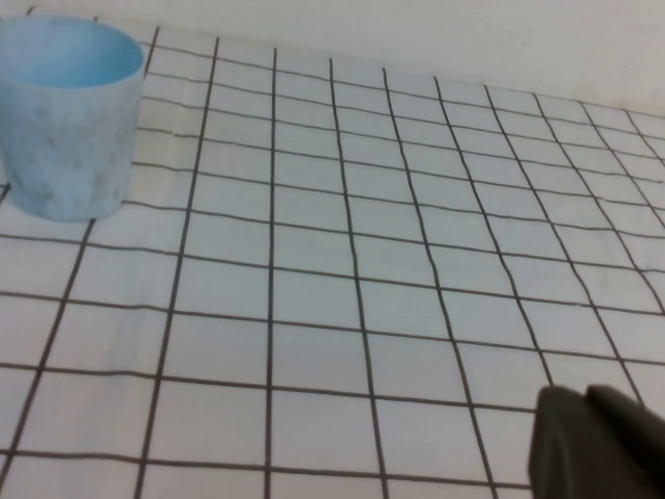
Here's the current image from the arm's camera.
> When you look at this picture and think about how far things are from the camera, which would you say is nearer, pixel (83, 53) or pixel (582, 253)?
pixel (83, 53)
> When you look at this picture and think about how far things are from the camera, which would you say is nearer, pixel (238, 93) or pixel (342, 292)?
pixel (342, 292)
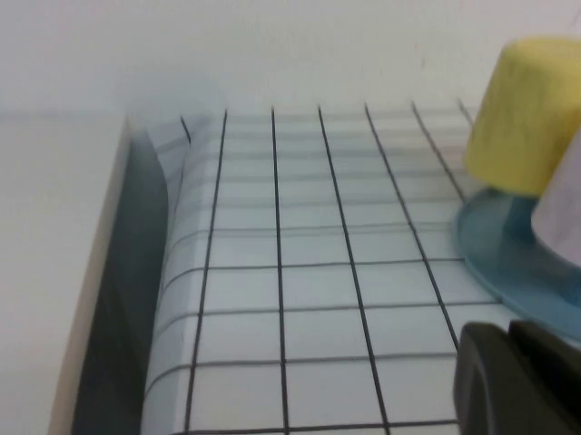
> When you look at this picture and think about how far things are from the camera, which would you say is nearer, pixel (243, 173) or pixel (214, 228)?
pixel (214, 228)
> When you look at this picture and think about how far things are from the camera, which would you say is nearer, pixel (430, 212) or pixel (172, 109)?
pixel (430, 212)
